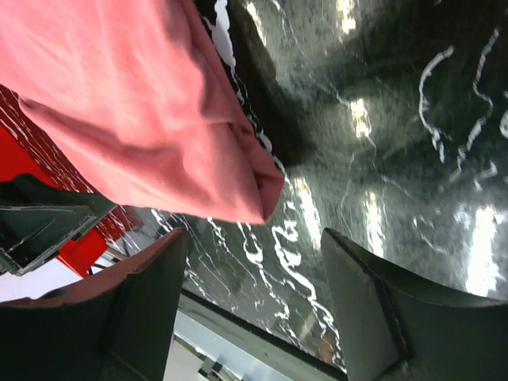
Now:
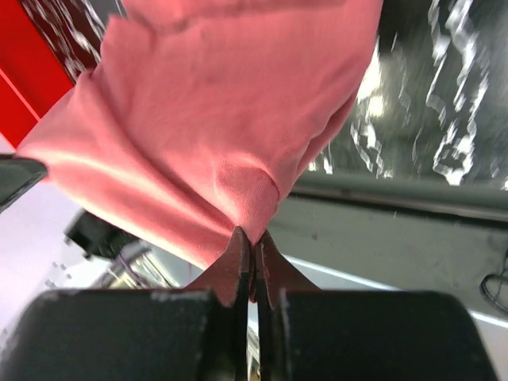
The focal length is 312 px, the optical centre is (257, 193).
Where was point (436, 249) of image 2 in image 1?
out of view
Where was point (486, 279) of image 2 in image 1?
out of view
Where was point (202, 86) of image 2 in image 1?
hidden
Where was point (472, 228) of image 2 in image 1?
out of view
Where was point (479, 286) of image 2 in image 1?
out of view
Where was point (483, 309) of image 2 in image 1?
out of view
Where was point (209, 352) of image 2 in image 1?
on the gripper
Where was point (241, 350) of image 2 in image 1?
on the gripper
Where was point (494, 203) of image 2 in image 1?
out of view
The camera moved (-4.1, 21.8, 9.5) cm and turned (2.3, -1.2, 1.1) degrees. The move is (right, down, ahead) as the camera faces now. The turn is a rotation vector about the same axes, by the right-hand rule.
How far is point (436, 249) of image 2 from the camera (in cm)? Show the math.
Same point in image 1: out of view, so can't triangulate
Depth by eye: about 28.5 cm
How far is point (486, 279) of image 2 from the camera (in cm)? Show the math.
Same point in image 1: out of view, so can't triangulate
Depth by eye: about 27.3 cm
